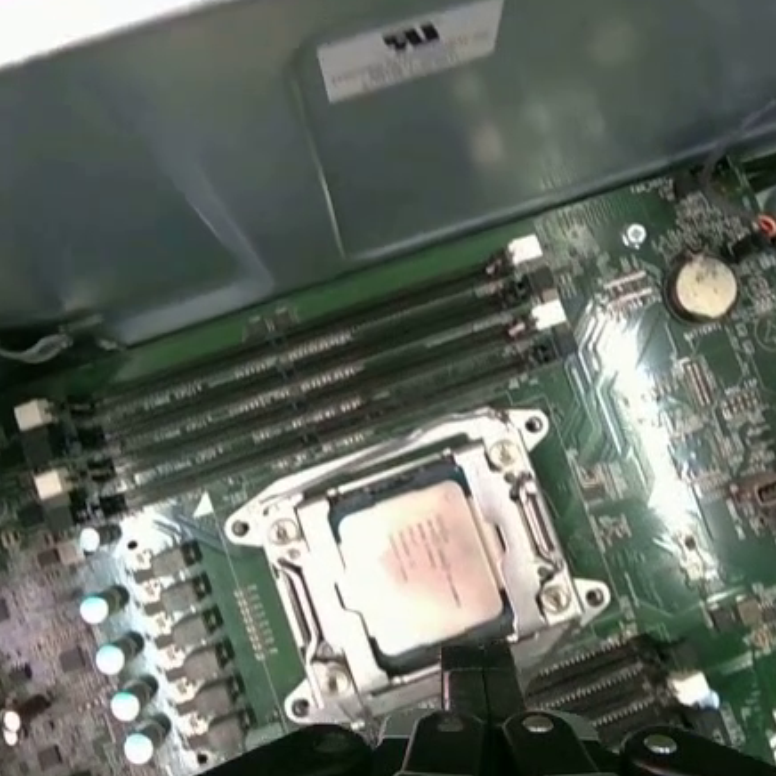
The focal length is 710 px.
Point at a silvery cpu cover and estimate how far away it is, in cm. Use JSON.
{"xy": [536, 529], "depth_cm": 21.1}
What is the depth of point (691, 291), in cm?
22.1
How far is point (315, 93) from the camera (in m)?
0.115
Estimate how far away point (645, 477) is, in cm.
22.1
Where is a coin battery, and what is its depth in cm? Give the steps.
Position in the image: (700, 285)
Edges: (662, 287), (739, 287)
Size in the image = 739 - 662 = 77 px
Real size: about 2.4 cm
Depth = focal length * real size / size in the image = 710 * 2.4 / 77 = 22.1 cm
